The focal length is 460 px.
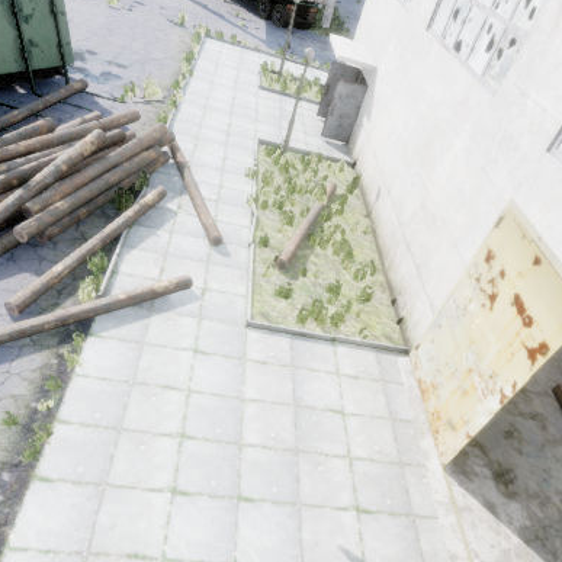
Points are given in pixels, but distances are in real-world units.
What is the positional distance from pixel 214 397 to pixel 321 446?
2155mm

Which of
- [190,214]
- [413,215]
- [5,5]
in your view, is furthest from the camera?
[5,5]

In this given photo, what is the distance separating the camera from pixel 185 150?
52.1 feet

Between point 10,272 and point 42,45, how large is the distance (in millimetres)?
10039

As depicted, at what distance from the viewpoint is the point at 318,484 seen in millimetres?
7380

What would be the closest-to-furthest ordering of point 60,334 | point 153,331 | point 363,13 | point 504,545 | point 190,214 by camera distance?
point 504,545 → point 60,334 → point 153,331 → point 190,214 → point 363,13

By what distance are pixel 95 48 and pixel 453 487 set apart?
21.7m

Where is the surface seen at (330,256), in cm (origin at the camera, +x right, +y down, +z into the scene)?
(137, -58, 1315)

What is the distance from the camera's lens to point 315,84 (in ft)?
83.2

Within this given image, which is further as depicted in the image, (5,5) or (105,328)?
(5,5)

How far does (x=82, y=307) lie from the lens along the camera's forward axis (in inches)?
349

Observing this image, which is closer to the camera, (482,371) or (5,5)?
(482,371)

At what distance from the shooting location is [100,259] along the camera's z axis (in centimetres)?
1015

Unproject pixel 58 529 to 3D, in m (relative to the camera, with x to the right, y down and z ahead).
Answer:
(-3.03, 3.39, 5.88)

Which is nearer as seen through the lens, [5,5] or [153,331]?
[153,331]

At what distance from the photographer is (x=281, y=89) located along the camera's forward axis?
2335cm

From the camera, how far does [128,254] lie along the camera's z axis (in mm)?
10959

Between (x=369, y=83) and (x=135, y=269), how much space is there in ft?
41.1

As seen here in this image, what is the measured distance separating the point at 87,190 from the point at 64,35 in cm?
841

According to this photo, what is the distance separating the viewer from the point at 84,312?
8.85 metres

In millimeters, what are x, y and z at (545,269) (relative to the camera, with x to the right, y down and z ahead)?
(3878, -117, 6906)

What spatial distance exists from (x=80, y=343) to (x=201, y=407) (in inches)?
99.7

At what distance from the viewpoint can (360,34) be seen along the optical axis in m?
21.7
